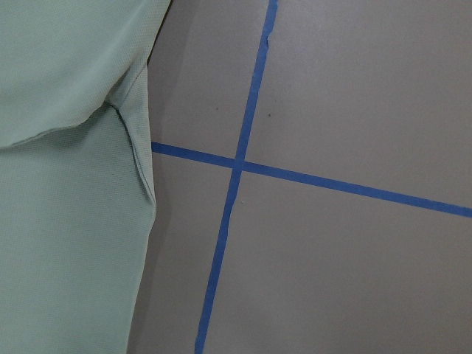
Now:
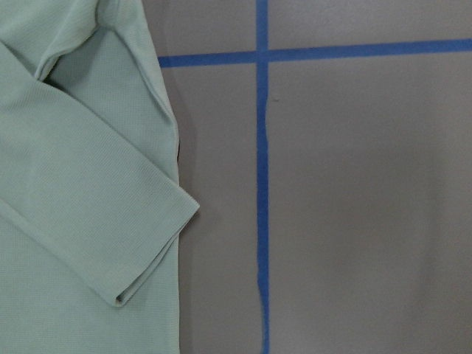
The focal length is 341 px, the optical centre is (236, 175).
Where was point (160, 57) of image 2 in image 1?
[153, 143]
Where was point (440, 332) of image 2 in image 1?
out of view
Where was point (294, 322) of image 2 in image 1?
out of view
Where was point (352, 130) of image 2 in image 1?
[293, 239]
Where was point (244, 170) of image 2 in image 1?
[204, 253]
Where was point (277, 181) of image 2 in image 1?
[228, 267]
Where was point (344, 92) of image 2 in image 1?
[294, 209]
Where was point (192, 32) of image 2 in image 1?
[185, 129]
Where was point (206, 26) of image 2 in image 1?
[198, 127]
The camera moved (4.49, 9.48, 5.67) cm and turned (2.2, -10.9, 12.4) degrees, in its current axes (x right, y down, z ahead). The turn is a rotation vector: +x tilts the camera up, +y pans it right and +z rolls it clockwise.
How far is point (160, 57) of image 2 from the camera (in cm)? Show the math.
Match in image 1: (153, 143)
Lens distortion: small
Corrected for the turn = (153, 143) rotated by (-2.2, 10.9, -12.4) degrees = (216, 168)
Shift in y = 168 - 57 = 111 px
Pixels from centre = 168 - 175 = -7 px
Depth = (focal length · move down - pixels from centre · move ahead) / shift = (341 · 9.48 - (-7) · 5.67) / 111 = (3232.68 - (-39.69)) / 111 = 3272.37 / 111 = 29.5 cm
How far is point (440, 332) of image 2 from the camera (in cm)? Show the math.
Match in image 1: out of view, so can't triangulate
Estimated depth ≈ 26.4 cm
